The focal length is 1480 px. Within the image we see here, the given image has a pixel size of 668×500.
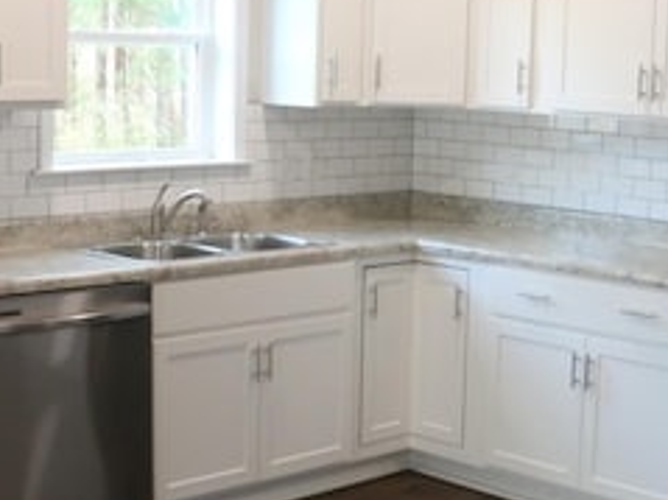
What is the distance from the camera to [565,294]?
16.1ft

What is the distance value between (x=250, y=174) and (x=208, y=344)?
1032 millimetres

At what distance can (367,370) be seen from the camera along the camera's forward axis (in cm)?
532

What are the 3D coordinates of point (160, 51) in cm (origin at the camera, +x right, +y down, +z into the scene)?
(-62, -71, 547)

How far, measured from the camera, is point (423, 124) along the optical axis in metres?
6.16

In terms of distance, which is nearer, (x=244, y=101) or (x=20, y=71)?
(x=20, y=71)

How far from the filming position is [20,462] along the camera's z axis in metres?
4.40

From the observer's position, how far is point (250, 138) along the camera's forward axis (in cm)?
563

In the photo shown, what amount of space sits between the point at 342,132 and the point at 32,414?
2024mm

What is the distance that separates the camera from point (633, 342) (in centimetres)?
472

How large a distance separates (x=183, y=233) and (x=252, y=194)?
1.20 feet

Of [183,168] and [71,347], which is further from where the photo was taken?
[183,168]

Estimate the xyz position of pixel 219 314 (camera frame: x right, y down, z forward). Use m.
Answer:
(-0.37, 0.21, 4.83)

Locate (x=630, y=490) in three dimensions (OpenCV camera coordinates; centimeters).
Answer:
(97, 79, 477)

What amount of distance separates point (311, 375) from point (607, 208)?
1.31 meters

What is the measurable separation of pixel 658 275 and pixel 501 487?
1097mm

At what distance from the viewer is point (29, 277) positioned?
14.4ft

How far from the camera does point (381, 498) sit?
17.3 feet

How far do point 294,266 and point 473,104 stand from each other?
3.40 feet

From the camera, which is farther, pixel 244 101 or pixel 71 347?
pixel 244 101

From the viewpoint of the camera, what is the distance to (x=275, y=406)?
16.5 feet
